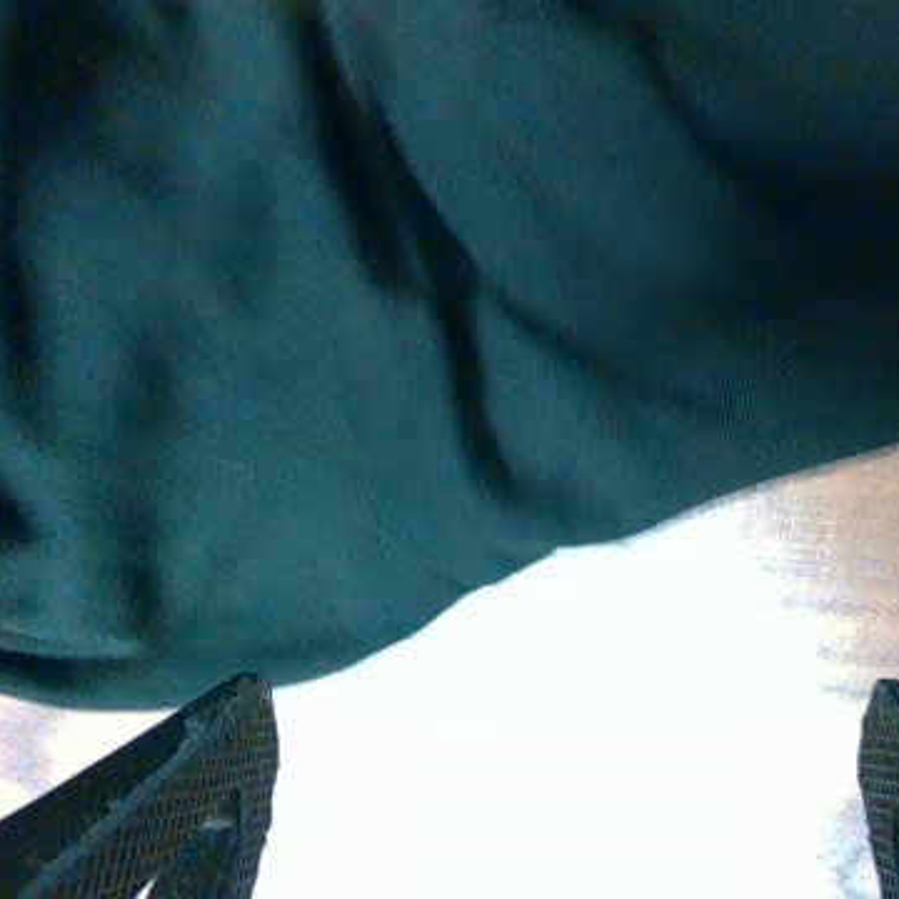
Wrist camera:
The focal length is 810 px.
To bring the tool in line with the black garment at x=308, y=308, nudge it left.
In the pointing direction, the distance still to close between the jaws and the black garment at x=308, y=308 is 9.8 centimeters.
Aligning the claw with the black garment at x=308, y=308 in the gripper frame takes 5.7 centimeters to the left and 2.6 centimeters up.
